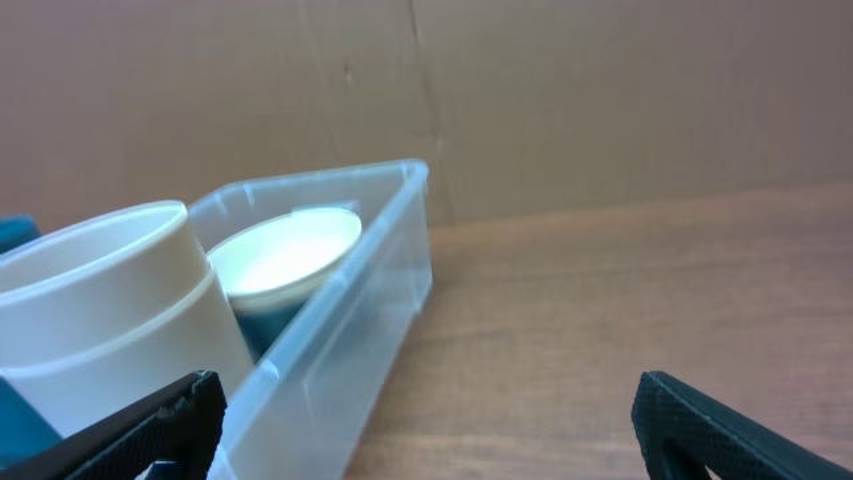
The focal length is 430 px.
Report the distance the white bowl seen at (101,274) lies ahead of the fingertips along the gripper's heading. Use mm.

Around 106 millimeters.

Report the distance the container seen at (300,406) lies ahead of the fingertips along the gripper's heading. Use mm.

Around 98 millimeters.

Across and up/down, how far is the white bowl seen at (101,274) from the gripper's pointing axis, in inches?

6.1 inches left, 1.2 inches down.

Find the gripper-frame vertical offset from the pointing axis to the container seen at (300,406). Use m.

0.104 meters down.

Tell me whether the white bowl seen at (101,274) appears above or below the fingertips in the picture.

Above.

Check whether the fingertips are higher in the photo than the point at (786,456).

Yes.

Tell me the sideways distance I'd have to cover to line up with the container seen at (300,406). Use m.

0.065 meters left.

